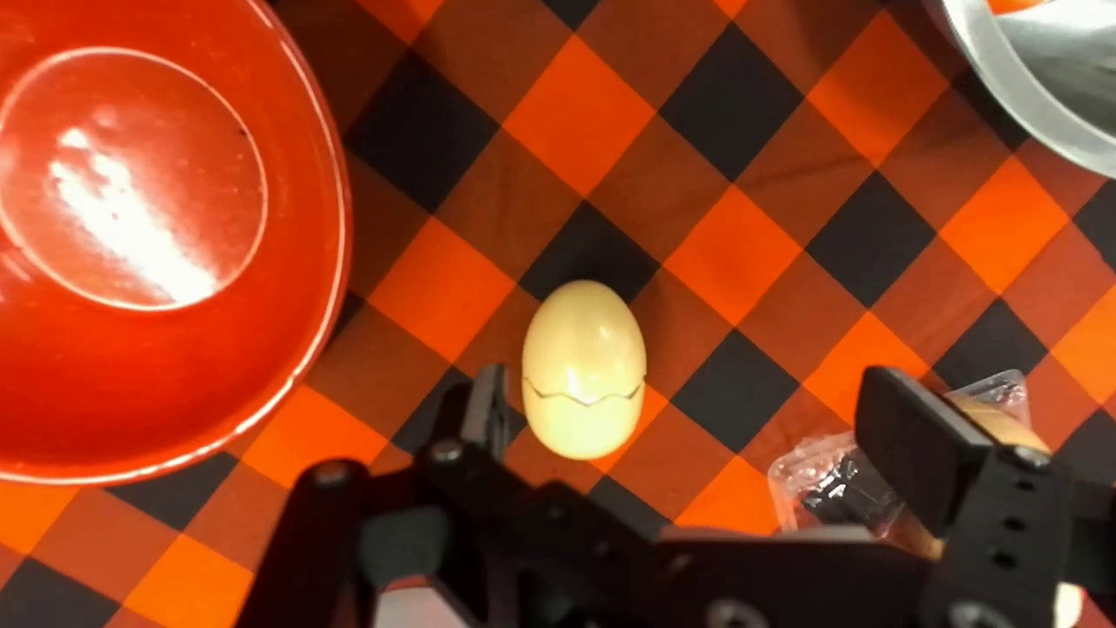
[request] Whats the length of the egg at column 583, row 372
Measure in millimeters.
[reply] 60 millimeters
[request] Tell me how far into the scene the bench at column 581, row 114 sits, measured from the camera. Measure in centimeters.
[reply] 22.5 centimeters
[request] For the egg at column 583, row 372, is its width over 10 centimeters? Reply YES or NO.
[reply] NO
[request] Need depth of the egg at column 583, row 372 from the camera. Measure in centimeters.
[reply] 20.1 centimeters
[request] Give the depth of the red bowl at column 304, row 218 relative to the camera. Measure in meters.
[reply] 0.201 meters
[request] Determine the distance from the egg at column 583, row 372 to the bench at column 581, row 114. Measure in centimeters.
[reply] 9.2 centimeters
